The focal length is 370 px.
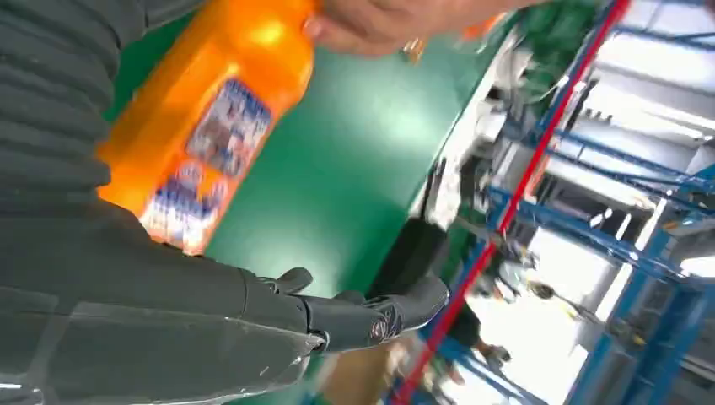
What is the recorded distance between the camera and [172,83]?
18.8 centimetres

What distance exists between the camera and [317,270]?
57.2 cm

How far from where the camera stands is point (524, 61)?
0.795 m

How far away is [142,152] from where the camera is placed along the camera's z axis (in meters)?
0.185

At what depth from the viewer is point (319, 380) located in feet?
2.848

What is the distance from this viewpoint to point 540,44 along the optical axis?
272.8cm

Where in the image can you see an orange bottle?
(212, 109)
